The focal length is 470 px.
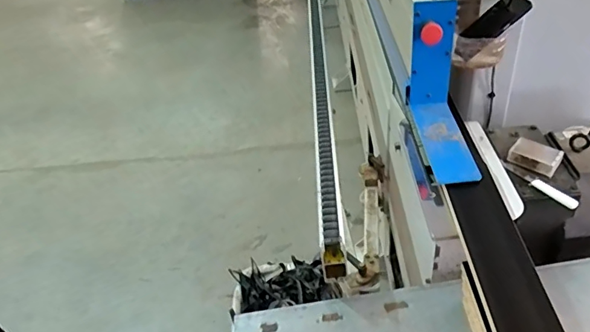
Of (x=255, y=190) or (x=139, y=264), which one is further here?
(x=255, y=190)

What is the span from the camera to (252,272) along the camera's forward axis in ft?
4.977

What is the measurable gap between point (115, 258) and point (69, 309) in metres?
0.256

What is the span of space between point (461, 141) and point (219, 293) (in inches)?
49.11

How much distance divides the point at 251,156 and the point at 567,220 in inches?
69.04

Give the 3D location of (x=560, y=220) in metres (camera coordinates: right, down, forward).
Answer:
(0.502, 0.102, 0.826)

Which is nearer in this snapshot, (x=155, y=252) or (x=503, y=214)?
(x=503, y=214)

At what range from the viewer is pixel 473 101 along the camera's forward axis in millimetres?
1102

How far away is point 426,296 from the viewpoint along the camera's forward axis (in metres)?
0.771

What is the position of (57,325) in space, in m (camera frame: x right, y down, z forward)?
(-0.842, 0.581, 1.813)

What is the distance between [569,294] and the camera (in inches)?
28.20

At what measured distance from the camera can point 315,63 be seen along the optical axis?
4.098 ft

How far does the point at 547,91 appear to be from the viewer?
1233 millimetres

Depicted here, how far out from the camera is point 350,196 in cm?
211.5

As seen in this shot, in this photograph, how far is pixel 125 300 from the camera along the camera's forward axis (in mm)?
1839

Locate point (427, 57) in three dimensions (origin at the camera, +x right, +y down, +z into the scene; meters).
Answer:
(0.262, -0.213, 0.917)

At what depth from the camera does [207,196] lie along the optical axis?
225.4 cm

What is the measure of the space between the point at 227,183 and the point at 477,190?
1.635m

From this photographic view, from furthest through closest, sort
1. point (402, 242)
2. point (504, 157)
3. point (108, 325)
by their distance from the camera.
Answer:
1. point (108, 325)
2. point (402, 242)
3. point (504, 157)

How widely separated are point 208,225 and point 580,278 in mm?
1624

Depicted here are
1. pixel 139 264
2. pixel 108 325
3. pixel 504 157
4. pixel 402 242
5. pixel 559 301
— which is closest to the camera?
pixel 559 301

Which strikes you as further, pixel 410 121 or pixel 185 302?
pixel 185 302

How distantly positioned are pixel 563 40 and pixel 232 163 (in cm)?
159.9
